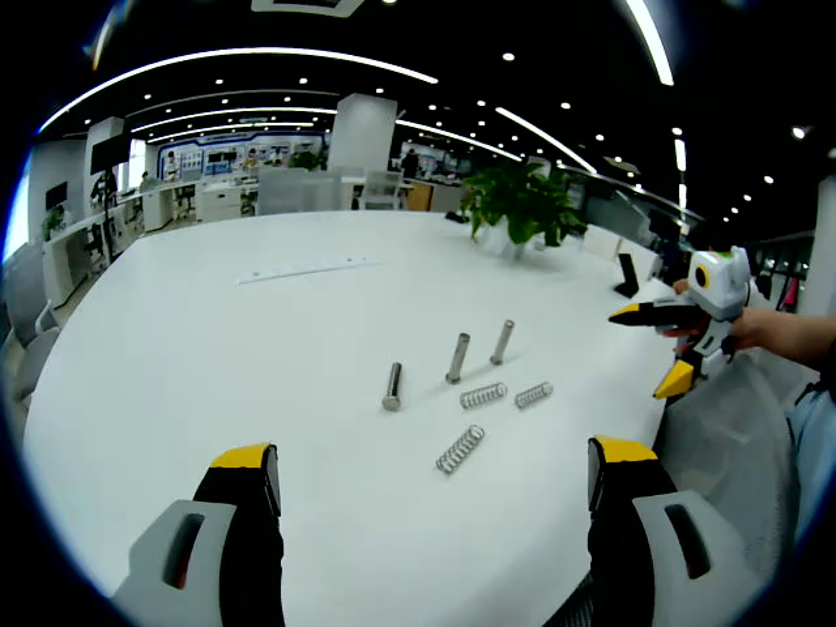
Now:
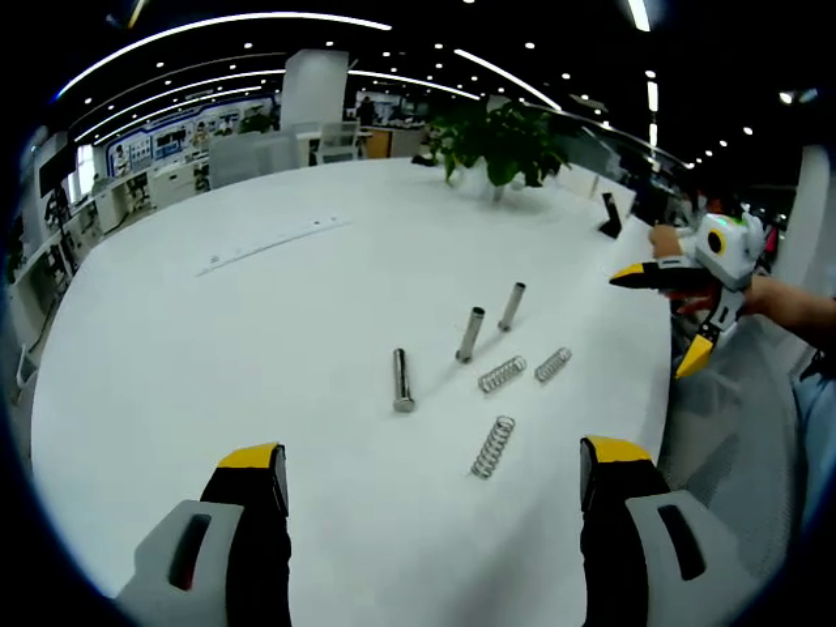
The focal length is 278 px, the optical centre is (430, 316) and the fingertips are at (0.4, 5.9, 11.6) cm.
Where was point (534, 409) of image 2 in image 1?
[509, 427]
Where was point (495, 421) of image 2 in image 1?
[467, 429]
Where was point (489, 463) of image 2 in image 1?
[453, 461]
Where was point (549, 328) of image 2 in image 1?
[537, 365]
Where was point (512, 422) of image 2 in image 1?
[482, 432]
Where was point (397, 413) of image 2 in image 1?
[385, 411]
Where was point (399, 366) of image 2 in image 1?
[395, 376]
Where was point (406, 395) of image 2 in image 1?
[396, 396]
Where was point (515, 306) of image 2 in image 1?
[505, 342]
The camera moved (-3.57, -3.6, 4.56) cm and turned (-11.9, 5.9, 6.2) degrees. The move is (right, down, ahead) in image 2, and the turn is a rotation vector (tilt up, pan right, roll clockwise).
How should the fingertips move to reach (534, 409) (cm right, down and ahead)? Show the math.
Match in image 1: (509, 427)
Lens distortion: small
With the camera's turn undone = (509, 427) rotated by (11.9, -5.9, -6.2) degrees = (483, 356)
Parallax in y = 356 - 409 = -53 px
Pixels from centre = 356 - 316 = 40 px
Depth = (focal length × move down - pixels from centre × move ahead) / parallax = (278 × (-3.6) - 40 × 4.56) / (-53) = (-1000.8 - 182.4) / (-53) = -1183.2 / (-53) = 22.3 cm
Right of the camera ≈ 9.2 cm
Down from the camera ≈ 8.2 cm
Offset = (right, down, depth) - fingertips = (9.2, 8.2, 22.3) - (0.4, 5.9, 11.6) = (8.8, 2.3, 10.7) cm
Would the fingertips close on that exact spot? no
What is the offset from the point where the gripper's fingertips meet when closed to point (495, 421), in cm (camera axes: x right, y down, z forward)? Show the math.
Match in image 1: (467, 429)
Lens distortion: small
With the camera's turn undone = (467, 429) rotated by (11.9, -5.9, -6.2) degrees = (445, 363)
Parallax in y = 363 - 421 = -58 px
Pixels from centre = 363 - 316 = 47 px
Depth = (focal length × move down - pixels from centre × move ahead) / parallax = (278 × (-3.6) - 47 × 4.56) / (-58) = (-1000.8 - 214.32) / (-58) = -1215.12 / (-58) = 21.0 cm
Right of the camera ≈ 5.2 cm
Down from the camera ≈ 8.5 cm
Offset = (right, down, depth) - fingertips = (5.2, 8.5, 21.0) - (0.4, 5.9, 11.6) = (4.8, 2.6, 9.4) cm
Would the fingertips close on that exact spot? no
